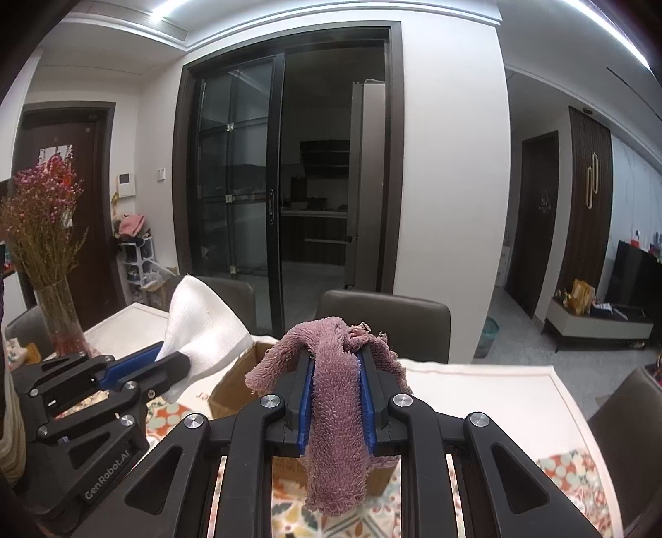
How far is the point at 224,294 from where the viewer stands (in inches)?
28.66

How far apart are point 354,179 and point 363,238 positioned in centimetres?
37.5

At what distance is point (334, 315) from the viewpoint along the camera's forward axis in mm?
691

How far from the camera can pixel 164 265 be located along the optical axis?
5.660 ft

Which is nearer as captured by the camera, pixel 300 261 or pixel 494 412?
pixel 494 412

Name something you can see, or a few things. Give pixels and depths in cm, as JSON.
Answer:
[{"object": "white cloth", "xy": [199, 319], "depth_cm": 15.9}, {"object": "box", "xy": [236, 381], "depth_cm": 32.1}, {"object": "mauve terry towel", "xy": [335, 414], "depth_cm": 9.0}]

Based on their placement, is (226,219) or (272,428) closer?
(272,428)

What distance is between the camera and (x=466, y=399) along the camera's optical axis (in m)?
0.447

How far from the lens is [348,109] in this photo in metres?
2.850

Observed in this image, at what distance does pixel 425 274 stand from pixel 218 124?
166.3 cm

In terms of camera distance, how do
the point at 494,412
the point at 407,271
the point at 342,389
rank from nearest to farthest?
1. the point at 342,389
2. the point at 494,412
3. the point at 407,271

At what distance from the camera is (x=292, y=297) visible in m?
2.627

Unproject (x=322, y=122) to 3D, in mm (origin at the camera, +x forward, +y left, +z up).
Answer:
(2988, 172, 2234)

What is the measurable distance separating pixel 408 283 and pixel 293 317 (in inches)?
47.32

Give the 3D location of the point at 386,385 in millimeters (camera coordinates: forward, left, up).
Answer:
(91, -19, -38)

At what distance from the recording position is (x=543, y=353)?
64.37 inches

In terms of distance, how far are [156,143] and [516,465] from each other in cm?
226.5

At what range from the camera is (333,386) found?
9.6cm
